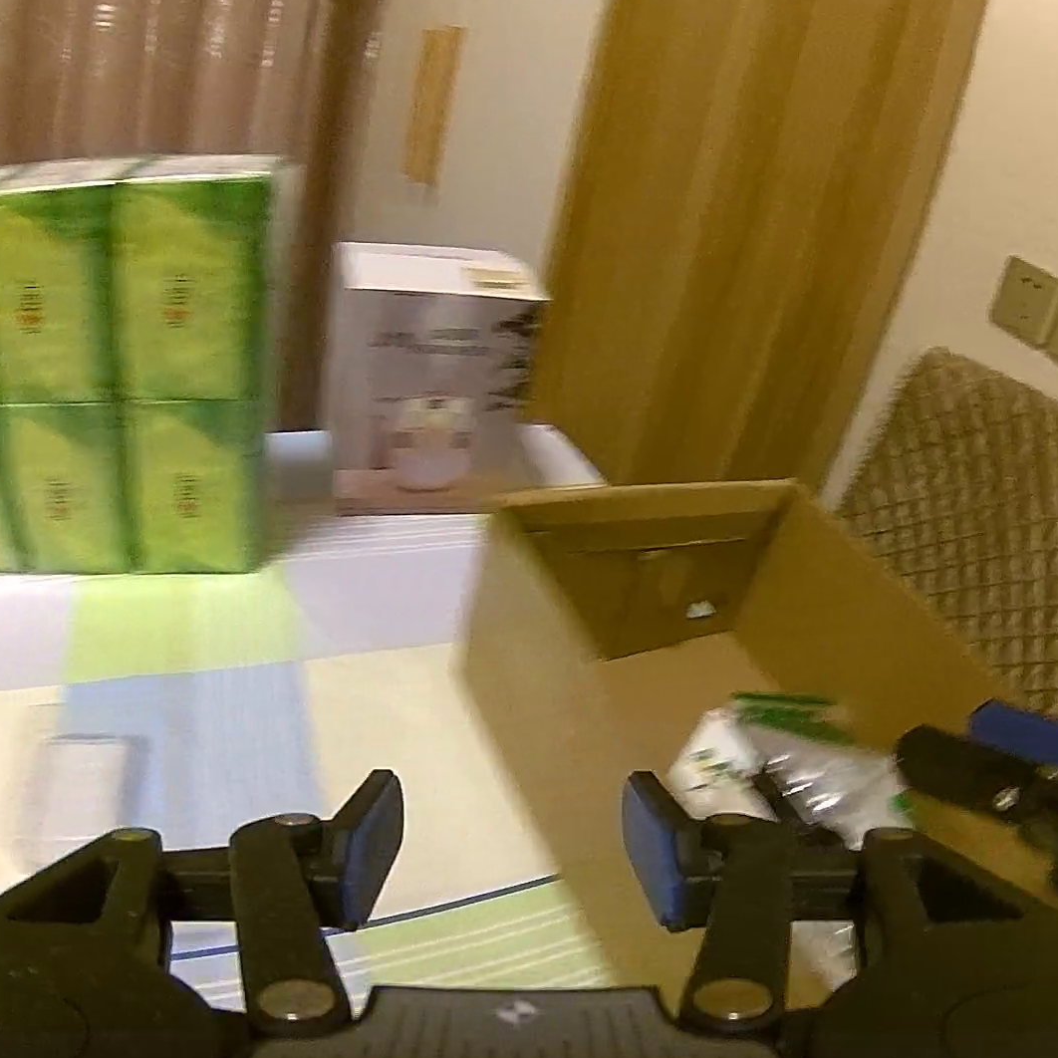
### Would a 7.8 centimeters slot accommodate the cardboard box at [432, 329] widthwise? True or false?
False

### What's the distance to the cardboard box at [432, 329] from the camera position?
Depth: 46.9 centimeters.

